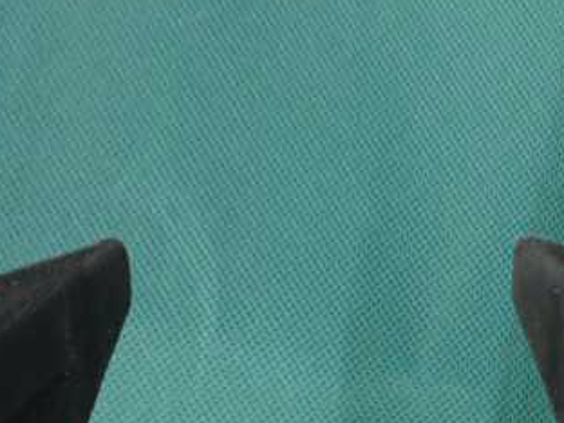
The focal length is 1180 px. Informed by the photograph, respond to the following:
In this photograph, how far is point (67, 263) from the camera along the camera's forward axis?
14.1cm

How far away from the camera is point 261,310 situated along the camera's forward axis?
0.787 ft

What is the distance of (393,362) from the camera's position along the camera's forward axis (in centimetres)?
24.2

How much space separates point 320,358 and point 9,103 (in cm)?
8.2

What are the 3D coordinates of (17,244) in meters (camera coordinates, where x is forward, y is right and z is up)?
(0.235, -0.053, -0.007)

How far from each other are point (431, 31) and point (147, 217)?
0.074 m

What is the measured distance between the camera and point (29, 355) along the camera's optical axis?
121 millimetres

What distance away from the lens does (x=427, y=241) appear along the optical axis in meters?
0.247

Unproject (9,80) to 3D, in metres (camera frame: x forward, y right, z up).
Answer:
(0.241, -0.055, 0.027)

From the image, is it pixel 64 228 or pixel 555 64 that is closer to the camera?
pixel 64 228

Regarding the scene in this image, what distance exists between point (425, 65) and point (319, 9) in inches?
1.02

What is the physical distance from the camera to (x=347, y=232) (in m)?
0.245

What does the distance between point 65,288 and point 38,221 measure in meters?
0.108

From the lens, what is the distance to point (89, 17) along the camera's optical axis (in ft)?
0.805

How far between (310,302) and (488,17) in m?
0.075

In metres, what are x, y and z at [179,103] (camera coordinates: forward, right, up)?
(0.245, -0.021, 0.022)

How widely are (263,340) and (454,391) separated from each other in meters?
0.041

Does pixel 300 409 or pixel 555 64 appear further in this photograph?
pixel 555 64

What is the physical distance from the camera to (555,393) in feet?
0.458

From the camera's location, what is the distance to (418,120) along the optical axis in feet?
0.827
